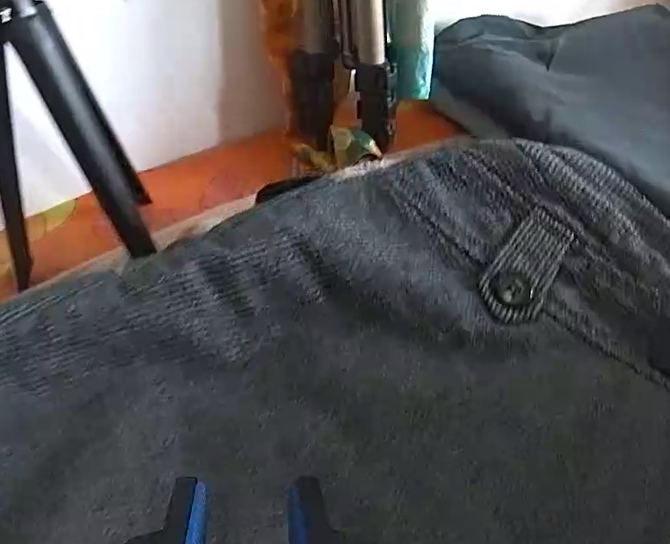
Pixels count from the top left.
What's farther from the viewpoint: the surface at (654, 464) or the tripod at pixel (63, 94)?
The tripod at pixel (63, 94)
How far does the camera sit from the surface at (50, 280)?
10.4in
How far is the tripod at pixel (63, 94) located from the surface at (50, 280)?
4.5in
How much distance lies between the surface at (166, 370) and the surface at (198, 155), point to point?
8.2in
